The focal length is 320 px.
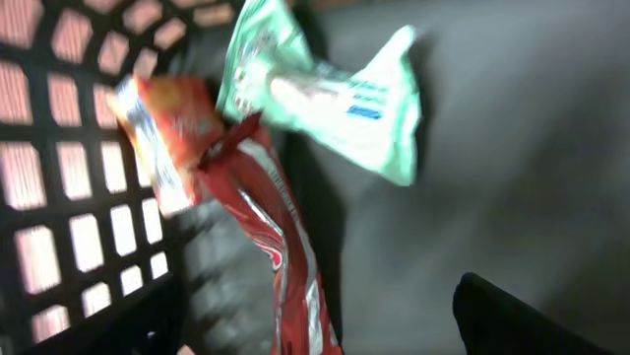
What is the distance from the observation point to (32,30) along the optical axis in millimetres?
134

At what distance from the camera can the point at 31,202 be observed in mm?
134

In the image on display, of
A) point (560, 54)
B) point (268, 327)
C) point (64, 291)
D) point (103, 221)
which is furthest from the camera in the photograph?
point (268, 327)

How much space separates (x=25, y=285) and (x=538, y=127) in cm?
27.1

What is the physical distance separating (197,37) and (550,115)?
0.22m

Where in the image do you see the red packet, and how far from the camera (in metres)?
(268, 219), 0.165 metres

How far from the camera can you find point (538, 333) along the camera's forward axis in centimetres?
6.2

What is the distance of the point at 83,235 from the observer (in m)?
0.15

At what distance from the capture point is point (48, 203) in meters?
0.14

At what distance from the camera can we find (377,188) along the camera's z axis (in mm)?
208

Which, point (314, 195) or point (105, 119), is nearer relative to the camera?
point (105, 119)

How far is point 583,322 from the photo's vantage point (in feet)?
0.65

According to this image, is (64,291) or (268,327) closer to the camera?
(64,291)

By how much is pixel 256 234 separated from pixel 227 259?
0.223ft

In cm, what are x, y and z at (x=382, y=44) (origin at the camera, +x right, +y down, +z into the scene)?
(4.0, -8.3, 19.8)

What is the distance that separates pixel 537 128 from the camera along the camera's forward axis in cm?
19.2

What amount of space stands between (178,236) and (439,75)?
19.9 cm

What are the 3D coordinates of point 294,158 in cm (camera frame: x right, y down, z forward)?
(-1.5, -1.3, 21.3)
